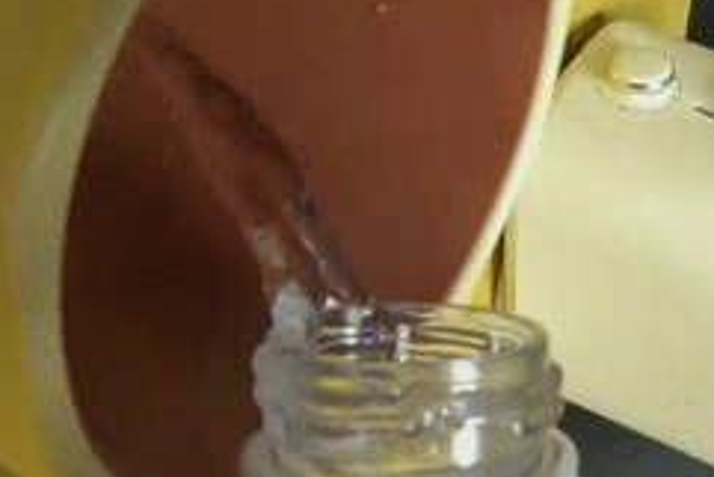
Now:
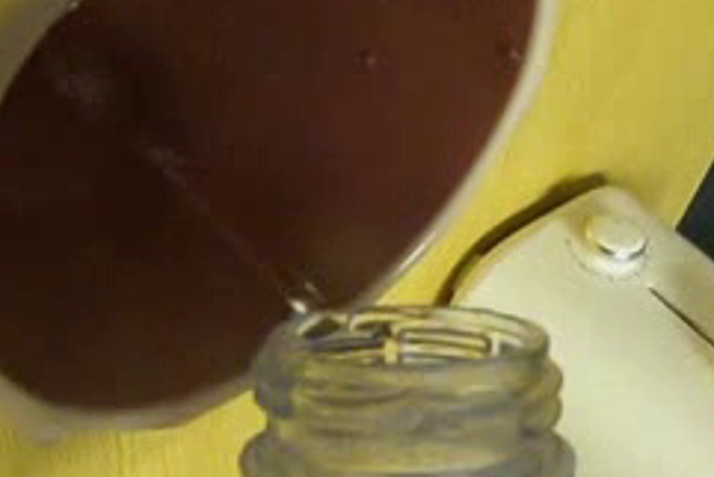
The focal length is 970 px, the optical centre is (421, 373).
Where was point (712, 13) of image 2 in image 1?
out of view
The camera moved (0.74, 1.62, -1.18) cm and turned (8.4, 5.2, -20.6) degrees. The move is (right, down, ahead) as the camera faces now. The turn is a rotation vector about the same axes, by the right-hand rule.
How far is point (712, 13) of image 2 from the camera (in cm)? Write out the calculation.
Same point in image 1: out of view, so can't triangulate
Depth by eye ≈ 45.0 cm
